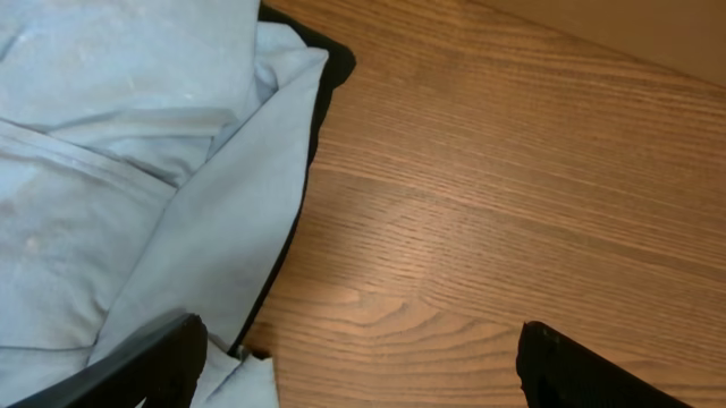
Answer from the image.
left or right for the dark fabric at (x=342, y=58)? Confirmed: left.
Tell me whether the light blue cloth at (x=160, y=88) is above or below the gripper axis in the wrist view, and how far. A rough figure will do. Around 3 cm up, I think.
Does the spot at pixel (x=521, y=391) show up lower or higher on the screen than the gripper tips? In the picture, the spot at pixel (x=521, y=391) appears lower than the gripper tips.
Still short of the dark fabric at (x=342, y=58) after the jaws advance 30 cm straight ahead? no
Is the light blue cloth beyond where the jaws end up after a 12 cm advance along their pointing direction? yes
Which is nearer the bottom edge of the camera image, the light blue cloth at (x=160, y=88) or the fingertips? The fingertips are closer to the bottom edge than the light blue cloth at (x=160, y=88).
